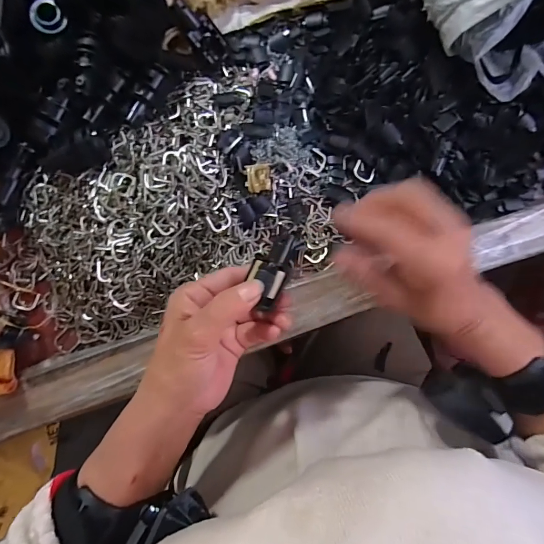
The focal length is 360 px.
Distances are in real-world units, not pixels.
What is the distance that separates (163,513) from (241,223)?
0.714 ft

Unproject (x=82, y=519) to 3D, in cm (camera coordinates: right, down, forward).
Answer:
(-11.4, 15.0, 22.0)

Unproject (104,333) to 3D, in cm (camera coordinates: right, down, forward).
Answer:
(-14.3, 5.2, 31.1)

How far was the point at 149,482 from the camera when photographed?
0.238 metres

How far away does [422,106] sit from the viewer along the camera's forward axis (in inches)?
11.89

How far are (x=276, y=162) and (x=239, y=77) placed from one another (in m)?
0.086

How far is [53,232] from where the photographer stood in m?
0.297

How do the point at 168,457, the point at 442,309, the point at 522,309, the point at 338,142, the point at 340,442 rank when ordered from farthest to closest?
1. the point at 522,309
2. the point at 338,142
3. the point at 340,442
4. the point at 168,457
5. the point at 442,309

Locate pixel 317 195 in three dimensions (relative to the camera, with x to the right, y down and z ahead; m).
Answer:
(0.041, -0.069, 0.327)

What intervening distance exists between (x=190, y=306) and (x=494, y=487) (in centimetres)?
19.3

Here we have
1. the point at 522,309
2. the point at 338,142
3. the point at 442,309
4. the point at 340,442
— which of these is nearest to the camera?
the point at 442,309

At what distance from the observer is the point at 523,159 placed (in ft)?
1.077

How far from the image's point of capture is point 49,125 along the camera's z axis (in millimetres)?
282

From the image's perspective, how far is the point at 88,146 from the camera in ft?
0.908

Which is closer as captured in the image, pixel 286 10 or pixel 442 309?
pixel 442 309

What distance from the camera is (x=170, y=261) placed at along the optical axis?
295 millimetres

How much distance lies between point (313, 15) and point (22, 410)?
419 millimetres

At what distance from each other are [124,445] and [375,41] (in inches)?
14.43

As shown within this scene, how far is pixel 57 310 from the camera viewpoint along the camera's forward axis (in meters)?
0.306

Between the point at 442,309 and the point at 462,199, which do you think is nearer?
the point at 442,309

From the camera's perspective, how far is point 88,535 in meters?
0.216

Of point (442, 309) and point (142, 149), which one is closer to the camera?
point (442, 309)

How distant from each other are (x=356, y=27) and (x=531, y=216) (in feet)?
0.734
